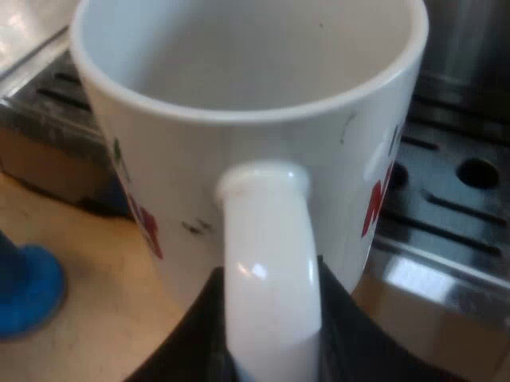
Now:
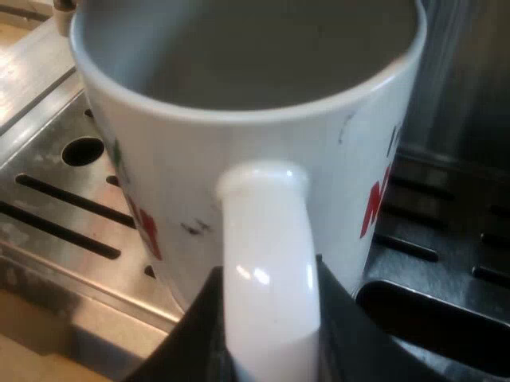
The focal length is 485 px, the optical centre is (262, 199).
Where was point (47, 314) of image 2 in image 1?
[78, 158]
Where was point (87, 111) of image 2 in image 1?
hidden
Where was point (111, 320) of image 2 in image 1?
hidden
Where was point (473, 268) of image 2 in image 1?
hidden
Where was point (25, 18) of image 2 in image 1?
out of view
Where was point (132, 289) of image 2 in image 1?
hidden
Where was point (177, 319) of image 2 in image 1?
hidden
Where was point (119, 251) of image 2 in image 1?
hidden
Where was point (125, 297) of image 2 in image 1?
hidden
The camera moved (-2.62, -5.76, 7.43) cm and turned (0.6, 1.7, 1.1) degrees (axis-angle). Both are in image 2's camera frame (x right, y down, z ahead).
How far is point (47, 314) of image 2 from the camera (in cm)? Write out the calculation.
Same point in image 1: (78, 158)
Lens distortion: small
Corrected for the turn = (78, 158) rotated by (-0.6, -1.7, -1.1) degrees = (61, 166)
Parallax in y = 166 − 314 = -148 px
Pixels from centre = 166 − 199 = -33 px
Depth = (focal length × move down − pixels from centre × move ahead) ÷ parallax = (485 × (-5.76) − (-33) × 7.43) ÷ (-148) = (-2793.6 − (-245.19)) ÷ (-148) = -2548.41 ÷ (-148) = 17.2 cm
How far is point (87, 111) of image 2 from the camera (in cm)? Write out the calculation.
Same point in image 1: hidden, so can't triangulate
Depth by eye ≈ 25.0 cm
